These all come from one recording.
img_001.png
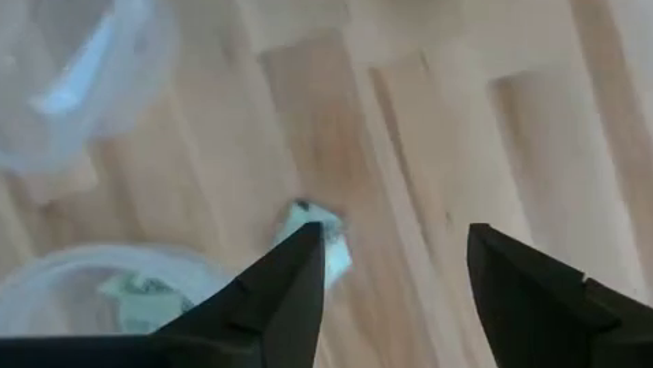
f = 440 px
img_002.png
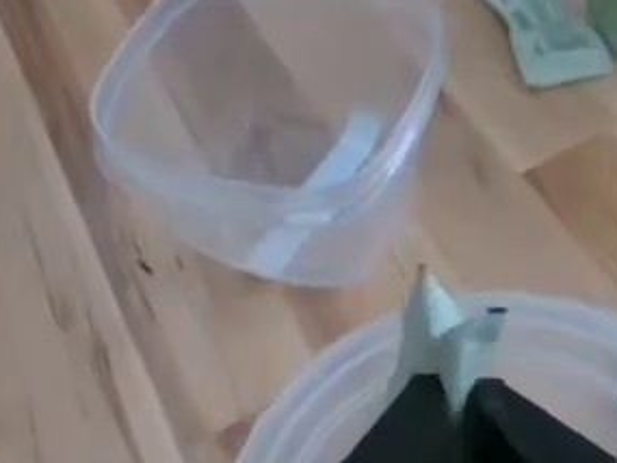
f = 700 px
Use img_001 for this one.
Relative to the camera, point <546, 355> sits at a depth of 6.9 cm.
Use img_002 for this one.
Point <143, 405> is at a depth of 19.8 cm.
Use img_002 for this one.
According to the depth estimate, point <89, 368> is 20.7 cm from the camera.
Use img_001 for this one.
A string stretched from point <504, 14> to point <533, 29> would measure 1.4 cm.
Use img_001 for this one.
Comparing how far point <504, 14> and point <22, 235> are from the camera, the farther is point <22, 235>.
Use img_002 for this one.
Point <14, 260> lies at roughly 23.4 cm from the camera.
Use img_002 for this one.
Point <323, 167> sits 23.7 cm from the camera.
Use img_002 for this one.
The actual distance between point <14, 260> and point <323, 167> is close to 10.2 cm.
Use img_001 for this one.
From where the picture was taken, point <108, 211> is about 20.5 cm away.
